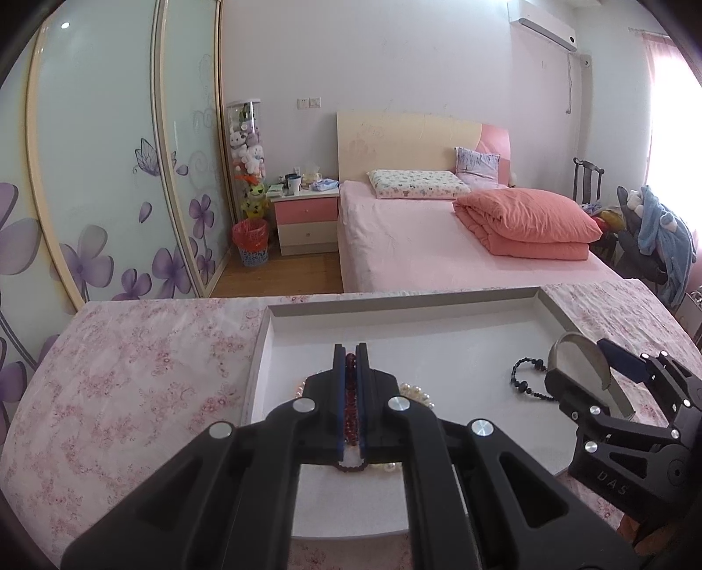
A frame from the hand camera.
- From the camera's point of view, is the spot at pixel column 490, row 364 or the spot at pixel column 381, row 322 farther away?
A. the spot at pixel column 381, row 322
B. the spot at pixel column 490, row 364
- A
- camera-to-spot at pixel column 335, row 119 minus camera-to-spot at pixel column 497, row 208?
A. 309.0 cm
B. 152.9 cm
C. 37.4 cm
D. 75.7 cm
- D
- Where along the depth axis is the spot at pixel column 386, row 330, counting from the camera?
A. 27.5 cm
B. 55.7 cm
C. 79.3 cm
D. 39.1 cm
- A
